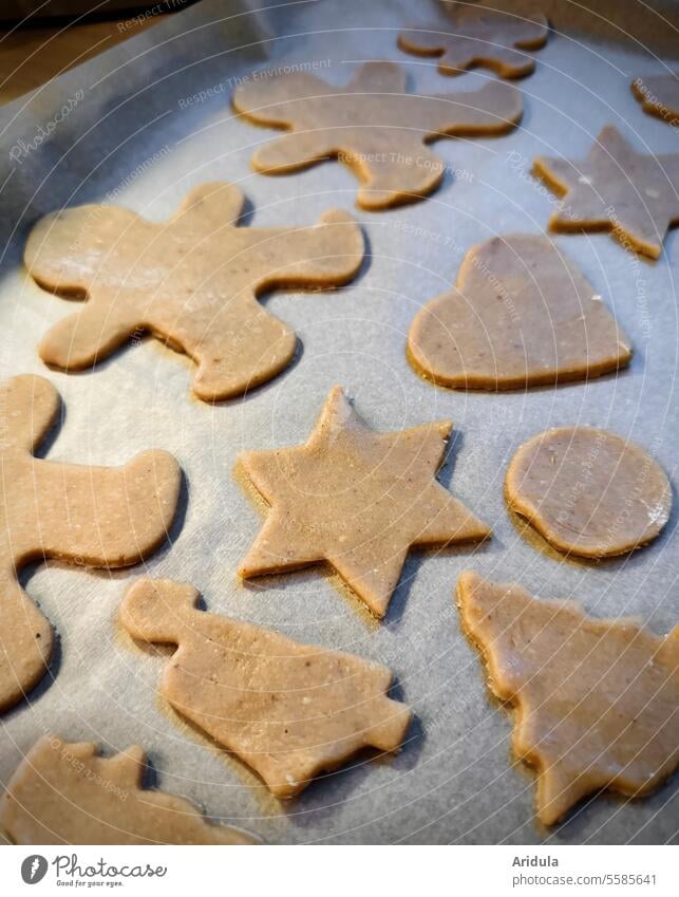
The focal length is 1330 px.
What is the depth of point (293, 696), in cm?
27.8
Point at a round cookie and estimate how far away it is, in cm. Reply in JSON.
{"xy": [587, 490], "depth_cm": 30.9}
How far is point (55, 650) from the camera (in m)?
0.290
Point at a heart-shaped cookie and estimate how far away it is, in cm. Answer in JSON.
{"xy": [515, 322], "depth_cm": 34.1}
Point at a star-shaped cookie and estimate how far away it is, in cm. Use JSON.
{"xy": [355, 501], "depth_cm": 30.7}
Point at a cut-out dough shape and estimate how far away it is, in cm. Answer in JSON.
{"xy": [187, 284], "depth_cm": 35.2}
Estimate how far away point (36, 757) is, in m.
0.272
